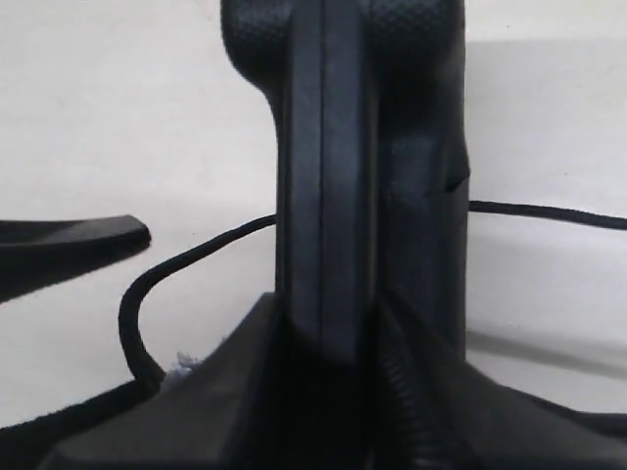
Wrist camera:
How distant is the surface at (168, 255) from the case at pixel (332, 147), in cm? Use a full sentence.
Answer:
Going straight from the case at pixel (332, 147) to the surface at (168, 255) covers 29.7 centimeters.
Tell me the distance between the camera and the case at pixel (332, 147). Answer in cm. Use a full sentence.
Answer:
The range from the camera to the case at pixel (332, 147) is 10.4 centimeters.
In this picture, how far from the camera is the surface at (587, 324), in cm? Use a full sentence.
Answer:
The distance between the camera and the surface at (587, 324) comes out to 27.5 centimeters.
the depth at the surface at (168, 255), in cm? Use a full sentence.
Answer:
From the viewpoint of this photo, the surface at (168, 255) is 37.3 centimeters away.
